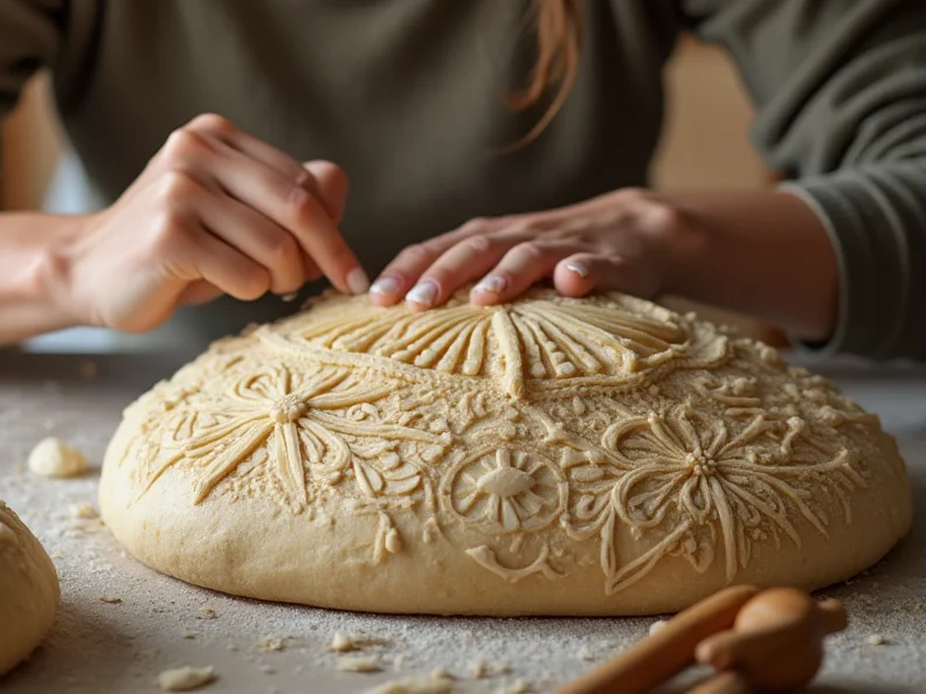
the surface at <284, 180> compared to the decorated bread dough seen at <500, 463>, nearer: The decorated bread dough seen at <500, 463>.
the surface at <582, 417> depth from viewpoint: 69.1 cm.
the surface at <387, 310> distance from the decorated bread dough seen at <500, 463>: 11.4 cm.
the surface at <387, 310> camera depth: 75.7 cm.
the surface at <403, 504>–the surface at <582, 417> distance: 8.5 cm.
